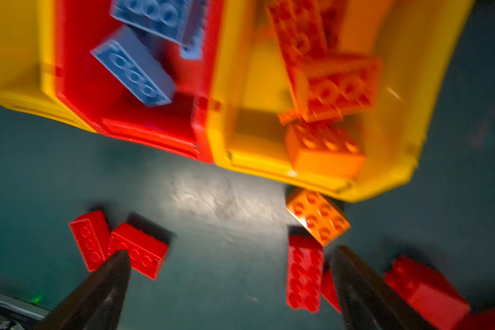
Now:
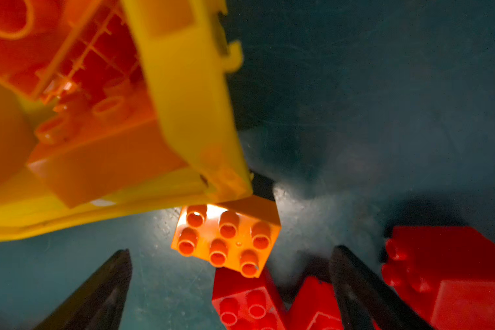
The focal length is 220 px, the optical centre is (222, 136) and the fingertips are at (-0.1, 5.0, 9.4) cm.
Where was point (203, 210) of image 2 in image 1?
[316, 197]
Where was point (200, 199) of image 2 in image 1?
[332, 192]
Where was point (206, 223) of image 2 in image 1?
[313, 204]
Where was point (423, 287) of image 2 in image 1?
[409, 285]
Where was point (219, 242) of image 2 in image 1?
[313, 216]
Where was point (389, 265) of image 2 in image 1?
[390, 272]
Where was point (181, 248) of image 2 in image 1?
[294, 210]
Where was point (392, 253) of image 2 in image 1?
[396, 267]
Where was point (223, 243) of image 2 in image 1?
[315, 218]
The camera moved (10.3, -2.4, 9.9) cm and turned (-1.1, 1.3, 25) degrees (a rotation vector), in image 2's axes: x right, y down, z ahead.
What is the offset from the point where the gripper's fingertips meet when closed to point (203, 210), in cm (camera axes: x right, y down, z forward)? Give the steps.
In image 1: (316, 197)
Lens distortion: small
Corrected for the turn = (316, 197) rotated by (1.1, -1.3, -25) degrees = (326, 148)
Parallax in x = 326 - 203 = 123 px
Pixels from centre = 326 - 222 = 104 px
Depth = (focal length * move right - pixels from centre * move ahead) / parallax = (220 * 10.3 - 104 * 9.9) / 123 = (2266 - 1029.6) / 123 = 1236.4 / 123 = 10.1 cm
Right of the camera ~ -0.9 cm
Down from the camera ~ 3.2 cm
Offset = (right, down, depth) - fingertips = (-0.9, 3.2, 10.1) - (-0.1, 5.0, 9.4) = (-0.8, -1.8, 0.7) cm
Would the fingertips close on that exact spot? maybe
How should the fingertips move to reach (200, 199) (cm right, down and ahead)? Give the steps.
In image 1: (332, 192)
Lens distortion: small
Corrected for the turn = (332, 192) rotated by (1.1, -1.3, -25) degrees = (338, 137)
Parallax in x = 338 - 200 = 138 px
Pixels from centre = 338 - 222 = 116 px
Depth = (focal length * move right - pixels from centre * move ahead) / parallax = (220 * 10.3 - 116 * 9.9) / 138 = (2266 - 1148.4) / 138 = 1117.6 / 138 = 8.1 cm
Right of the camera = (x - centre x) * depth / focal length = (200 - 222) * 8.1 / 220 = -0.8 cm
Down from the camera = (y - centre y) * depth / focal length = (199 - 136) * 8.1 / 220 = 2.3 cm
Offset = (right, down, depth) - fingertips = (-0.8, 2.3, 8.1) - (-0.1, 5.0, 9.4) = (-0.7, -2.7, -1.3) cm
Would the fingertips close on that exact spot? no
